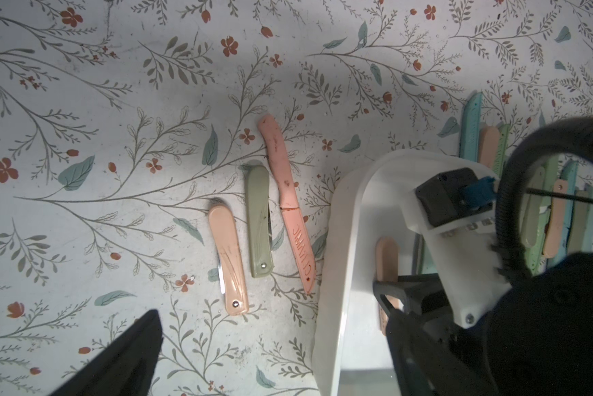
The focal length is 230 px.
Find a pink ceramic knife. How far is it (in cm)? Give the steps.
Location: (269, 128)
Edges: (266, 115), (312, 287)
Size in pixels = √((312 − 266)² + (287 − 115)²) = 178 px
True size ≈ 16.9 cm
Depth = focal length × true size ÷ size in pixels = 230 × 16.9 ÷ 178 = 21.8 cm
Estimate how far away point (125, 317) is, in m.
0.20
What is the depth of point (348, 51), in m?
0.24
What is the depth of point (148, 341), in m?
0.09
